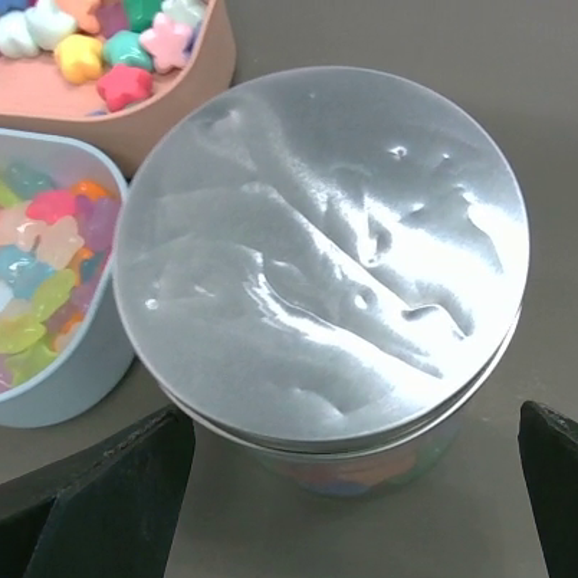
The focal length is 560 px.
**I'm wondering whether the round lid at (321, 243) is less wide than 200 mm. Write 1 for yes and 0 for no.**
1

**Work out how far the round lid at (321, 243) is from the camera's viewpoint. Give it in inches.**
4.4 in.

